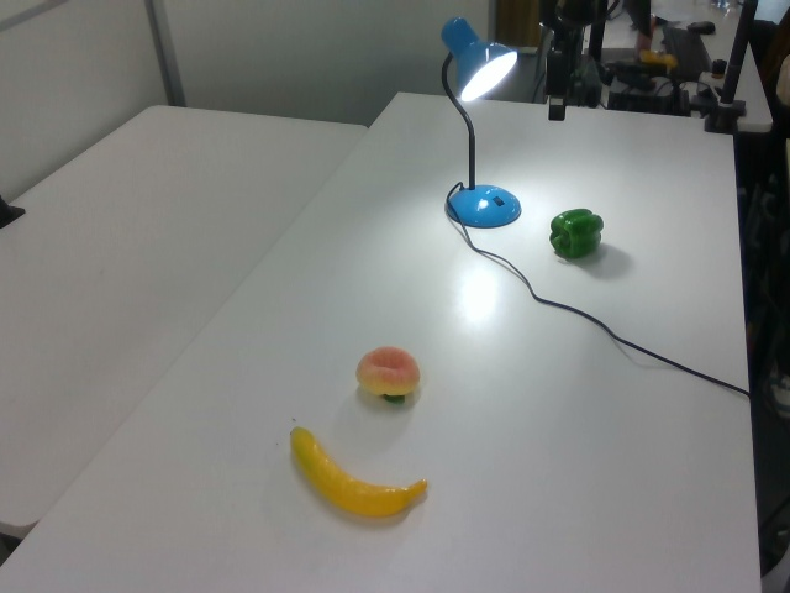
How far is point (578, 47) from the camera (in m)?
0.970
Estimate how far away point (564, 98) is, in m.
0.996
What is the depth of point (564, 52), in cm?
93.4
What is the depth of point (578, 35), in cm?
99.0
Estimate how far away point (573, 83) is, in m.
1.059
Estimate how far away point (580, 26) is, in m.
0.944
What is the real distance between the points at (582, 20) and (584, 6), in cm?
1.6
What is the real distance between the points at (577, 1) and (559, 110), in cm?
13.8
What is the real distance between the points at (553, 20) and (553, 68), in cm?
5.9
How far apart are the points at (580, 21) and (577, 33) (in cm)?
5.2
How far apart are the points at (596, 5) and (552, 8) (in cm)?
5.7
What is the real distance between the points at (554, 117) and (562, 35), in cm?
11.1
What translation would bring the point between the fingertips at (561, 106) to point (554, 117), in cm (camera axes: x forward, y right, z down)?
-3.1, -1.5, 2.3
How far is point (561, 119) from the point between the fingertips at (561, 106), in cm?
4.1
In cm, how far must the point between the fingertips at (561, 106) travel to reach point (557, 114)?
4.9
